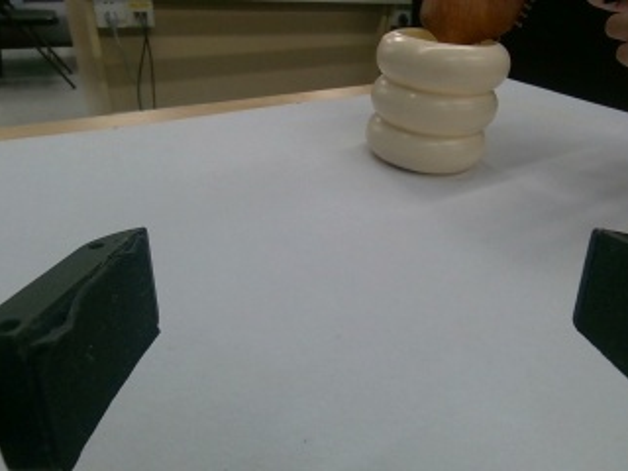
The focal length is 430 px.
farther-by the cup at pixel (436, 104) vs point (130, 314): 237 millimeters
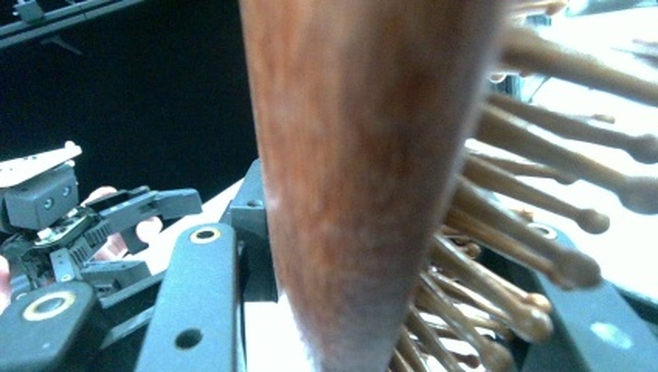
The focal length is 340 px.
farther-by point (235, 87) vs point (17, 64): 289 millimeters
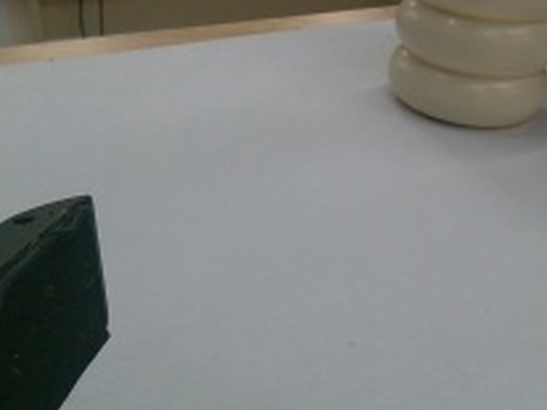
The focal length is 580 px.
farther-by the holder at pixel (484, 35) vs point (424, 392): 130 millimeters
